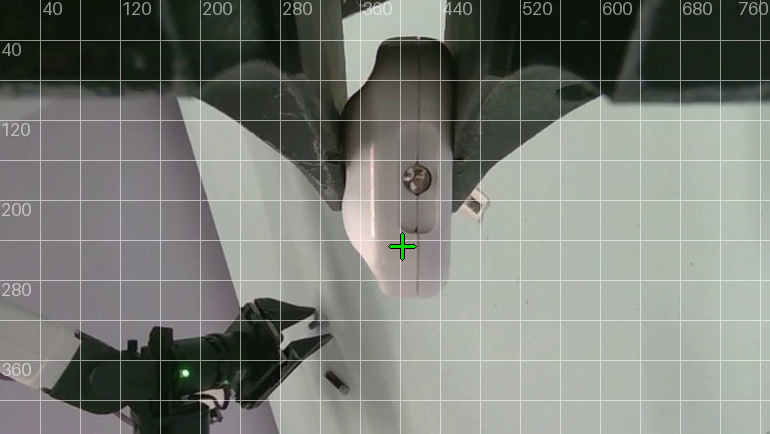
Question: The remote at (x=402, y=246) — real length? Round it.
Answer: 0.05m.

